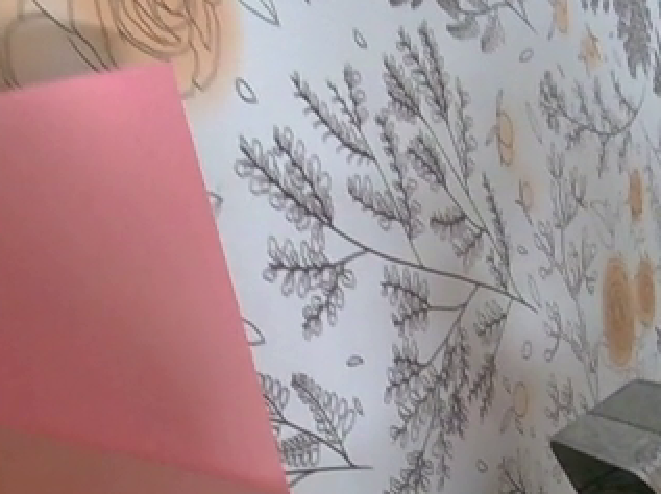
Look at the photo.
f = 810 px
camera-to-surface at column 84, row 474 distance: 8.1 cm
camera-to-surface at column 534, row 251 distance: 22.2 cm
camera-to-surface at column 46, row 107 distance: 8.2 cm
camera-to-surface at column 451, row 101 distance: 18.7 cm
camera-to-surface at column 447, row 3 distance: 19.0 cm
